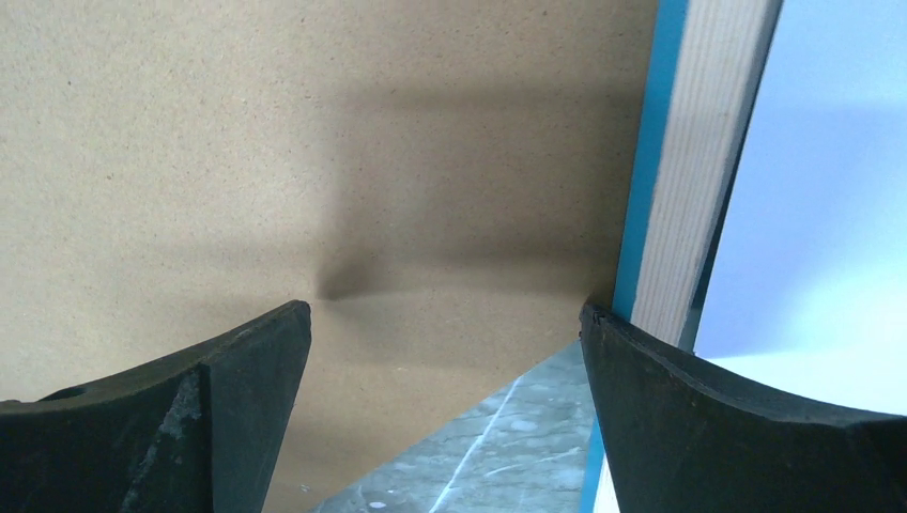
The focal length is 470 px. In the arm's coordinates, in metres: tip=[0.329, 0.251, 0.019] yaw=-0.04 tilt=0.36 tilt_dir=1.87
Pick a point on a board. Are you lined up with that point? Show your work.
Board: at (267, 161)
Spot straight below the gripper: (449, 293)
Offset right in the picture ≈ -0.054 m
Offset up in the picture ≈ 0.045 m
Picture right, in the arm's axes = (cos(yaw), sin(yaw)) = (cos(-0.04), sin(-0.04)) = (0.999, -0.040)
Picture up, in the arm's axes = (-sin(yaw), cos(yaw)) = (0.040, 0.999)
Move = offset right · picture right + offset up · picture up = -0.054 · (0.999, -0.040) + 0.045 · (0.040, 0.999) = (-0.052, 0.047) m
Target = tip + move = (0.329, 0.251) + (-0.052, 0.047) = (0.277, 0.298) m
Distance to move = √((-0.052)² + 0.047²) = 0.070 m
Lined up (within 0.02 m)? 0.070 ≥ 0.02, so no
